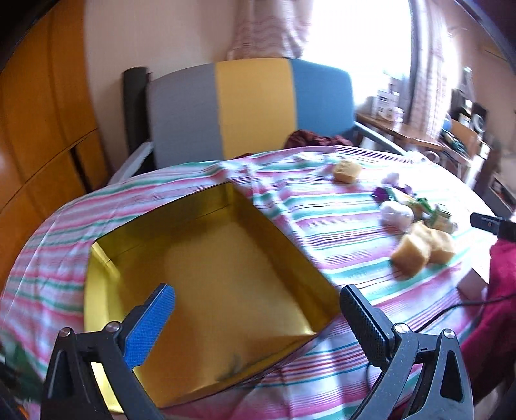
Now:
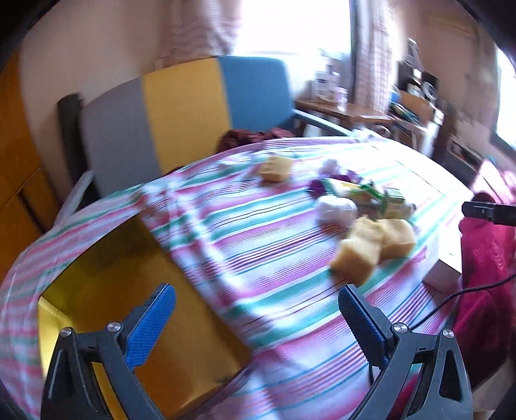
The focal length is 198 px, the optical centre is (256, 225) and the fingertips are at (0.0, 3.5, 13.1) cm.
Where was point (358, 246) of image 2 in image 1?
[417, 242]
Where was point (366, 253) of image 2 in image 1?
[421, 250]
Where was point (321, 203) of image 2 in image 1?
[386, 206]
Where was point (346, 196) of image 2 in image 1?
[405, 204]
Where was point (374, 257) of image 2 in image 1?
[426, 255]
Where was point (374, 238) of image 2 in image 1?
[427, 240]
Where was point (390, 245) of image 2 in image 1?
[437, 250]
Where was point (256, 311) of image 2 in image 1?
[334, 280]
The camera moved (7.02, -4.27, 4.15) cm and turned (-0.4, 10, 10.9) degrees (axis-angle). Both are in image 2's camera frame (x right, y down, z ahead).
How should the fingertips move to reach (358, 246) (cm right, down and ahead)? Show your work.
Match in image 1: (417, 242)
Lens distortion: too large to triangulate
Depth ≈ 21.6 cm
Right of the camera ≈ 12.4 cm
Down from the camera ≈ 2.5 cm
From the fingertips = (right, down, depth) - fingertips = (12.4, 2.5, 21.6) - (0.0, 3.5, 13.1) = (12.4, -1.0, 8.5) cm
Would closing now pinch that exact spot? no
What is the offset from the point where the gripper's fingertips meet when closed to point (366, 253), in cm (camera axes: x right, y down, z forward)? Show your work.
Match in image 1: (421, 250)
Lens distortion: too large to triangulate
Depth ≈ 21.0 cm
Right of the camera ≈ 13.1 cm
Down from the camera ≈ 3.4 cm
From the fingertips = (right, down, depth) - fingertips = (13.1, 3.4, 21.0) - (0.0, 3.5, 13.1) = (13.1, -0.1, 7.9) cm
Would closing now pinch that exact spot? no
